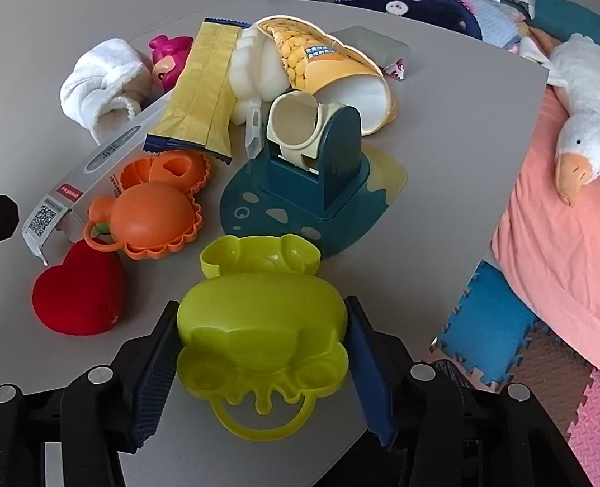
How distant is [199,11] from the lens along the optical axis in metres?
0.435

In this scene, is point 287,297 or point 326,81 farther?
point 326,81

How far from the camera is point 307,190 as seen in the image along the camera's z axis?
0.157 m

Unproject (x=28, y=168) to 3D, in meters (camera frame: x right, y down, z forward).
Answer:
(-0.218, -0.058, 0.210)

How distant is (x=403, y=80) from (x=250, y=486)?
27.4cm

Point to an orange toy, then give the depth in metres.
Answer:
[156,210], 0.134 metres

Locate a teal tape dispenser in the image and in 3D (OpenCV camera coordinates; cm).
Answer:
(318, 181), at (0.8, -2.7, 14.9)

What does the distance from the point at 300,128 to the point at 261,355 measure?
0.302 ft

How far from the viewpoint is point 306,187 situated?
0.511ft

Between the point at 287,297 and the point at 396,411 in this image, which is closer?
the point at 396,411

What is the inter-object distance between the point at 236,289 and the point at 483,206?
5.28 inches

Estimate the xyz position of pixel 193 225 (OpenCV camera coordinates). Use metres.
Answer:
(-0.045, -0.008, 0.143)

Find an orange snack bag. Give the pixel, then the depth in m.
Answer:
[318, 65], 0.156 m

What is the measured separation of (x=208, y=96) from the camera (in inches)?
6.74

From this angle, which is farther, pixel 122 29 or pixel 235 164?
pixel 122 29

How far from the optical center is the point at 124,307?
0.446 feet

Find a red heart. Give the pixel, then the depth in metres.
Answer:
(77,293), 0.117 metres

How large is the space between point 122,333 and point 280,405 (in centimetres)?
7.2

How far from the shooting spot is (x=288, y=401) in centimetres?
9.4

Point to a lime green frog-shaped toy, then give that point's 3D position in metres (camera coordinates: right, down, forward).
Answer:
[262,321], at (-0.010, 0.022, 0.093)

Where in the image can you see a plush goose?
[581,108]

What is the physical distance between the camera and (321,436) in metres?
0.105

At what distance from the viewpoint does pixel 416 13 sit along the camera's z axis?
1.536ft
